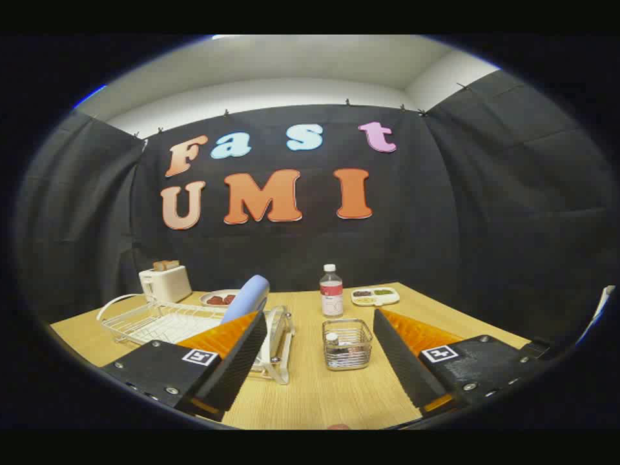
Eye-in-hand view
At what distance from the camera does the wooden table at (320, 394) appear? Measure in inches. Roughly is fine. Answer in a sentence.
Along the camera's viewing axis, the wooden table at (320, 394) is 10 inches out.
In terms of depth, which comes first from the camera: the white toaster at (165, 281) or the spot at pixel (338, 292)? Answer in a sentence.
Between the white toaster at (165, 281) and the spot at pixel (338, 292), the one closer to the camera is the spot at pixel (338, 292).
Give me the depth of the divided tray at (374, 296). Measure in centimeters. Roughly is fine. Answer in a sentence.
The camera is separated from the divided tray at (374, 296) by 68 centimeters.
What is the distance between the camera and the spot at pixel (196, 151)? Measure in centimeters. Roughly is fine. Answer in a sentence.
The spot at pixel (196, 151) sits 90 centimeters from the camera.
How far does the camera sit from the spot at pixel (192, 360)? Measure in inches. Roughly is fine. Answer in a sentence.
The spot at pixel (192, 360) sits 3 inches from the camera.
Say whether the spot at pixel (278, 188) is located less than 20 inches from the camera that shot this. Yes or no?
No.
